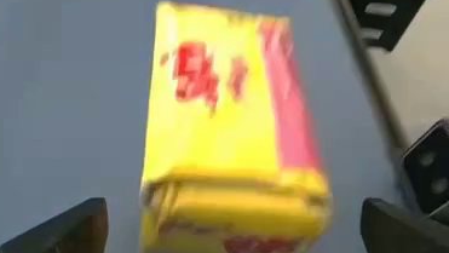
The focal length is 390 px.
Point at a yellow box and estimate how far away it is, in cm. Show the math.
Pixel: (236, 196)
Edge pixels: (142, 174), (327, 182)
Size in pixels = sqrt((327 - 142)**2 + (182 - 174)**2) = 185 px
True size ~ 3.8 cm
Distance from the camera = focal length * true size / size in pixels = 390 * 3.8 / 185 = 8.0 cm
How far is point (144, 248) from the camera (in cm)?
9.2
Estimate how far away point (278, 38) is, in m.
0.111
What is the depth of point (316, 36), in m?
0.333
